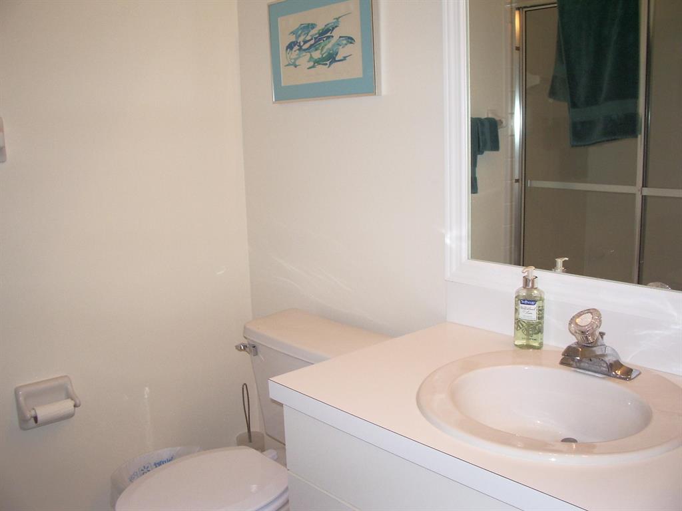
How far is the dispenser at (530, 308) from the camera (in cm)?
156.8
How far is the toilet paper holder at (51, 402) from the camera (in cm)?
201.7
